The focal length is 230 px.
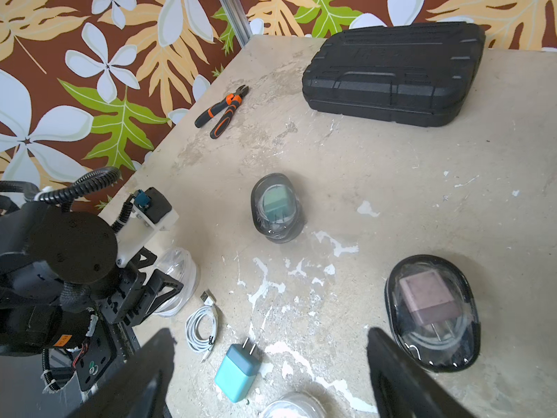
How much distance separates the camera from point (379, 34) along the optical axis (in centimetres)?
39.4

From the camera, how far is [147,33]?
562mm

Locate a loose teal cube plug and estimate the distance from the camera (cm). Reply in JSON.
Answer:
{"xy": [235, 372], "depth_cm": 28.5}

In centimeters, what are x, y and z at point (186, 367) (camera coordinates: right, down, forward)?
(-13.6, 21.6, 33.9)

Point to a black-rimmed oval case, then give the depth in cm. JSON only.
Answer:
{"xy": [430, 311], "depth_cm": 24.5}

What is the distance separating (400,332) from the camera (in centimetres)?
24.3

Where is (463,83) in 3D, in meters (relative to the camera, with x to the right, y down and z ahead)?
(0.236, -0.149, 0.310)

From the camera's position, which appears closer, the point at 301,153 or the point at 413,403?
the point at 413,403

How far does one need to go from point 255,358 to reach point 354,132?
36.1 centimetres

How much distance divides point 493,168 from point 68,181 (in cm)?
83.6

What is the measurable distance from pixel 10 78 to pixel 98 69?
0.496 ft

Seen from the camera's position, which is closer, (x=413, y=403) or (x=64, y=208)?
(x=413, y=403)

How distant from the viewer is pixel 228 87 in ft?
2.067

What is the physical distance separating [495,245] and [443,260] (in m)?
0.074

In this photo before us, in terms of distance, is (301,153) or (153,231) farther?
(301,153)

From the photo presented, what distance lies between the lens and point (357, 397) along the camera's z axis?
25.9 centimetres

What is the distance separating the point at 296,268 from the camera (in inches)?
13.54

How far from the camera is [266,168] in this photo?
450 millimetres

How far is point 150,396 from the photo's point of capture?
7.8 cm
